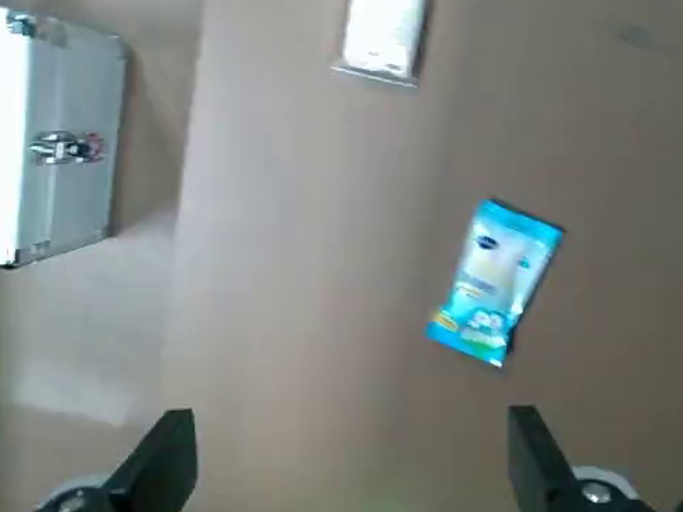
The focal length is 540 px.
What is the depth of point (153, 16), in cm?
62.0
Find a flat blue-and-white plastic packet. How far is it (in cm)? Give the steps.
Position in the image: (495, 284)
Edges: (462, 353), (524, 211)
Size in the image = sqrt((524 - 462)^2 + (353 - 211)^2) = 155 px
True size ≈ 17.9 cm
Distance from the camera = focal length * true size / size in the image = 540 * 17.9 / 155 = 62.4 cm
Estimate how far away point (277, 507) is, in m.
0.715
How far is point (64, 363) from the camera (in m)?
0.718
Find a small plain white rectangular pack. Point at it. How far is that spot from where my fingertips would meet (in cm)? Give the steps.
Where the fingertips would meet: at (356, 412), depth ≈ 15.6 cm
Small plain white rectangular pack: at (384, 24), depth ≈ 57.0 cm
Ahead = object depth - fingertip depth = 57.0 - 15.6 = 41.4 cm
Right of the fingertips ≈ 0.7 cm
Down from the fingertips ≈ -26.6 cm
Distance = sqrt(ahead^2 + right^2 + down^2) = sqrt(41.4^2 + 0.7^2 + (-26.6)^2) = 49.2 cm
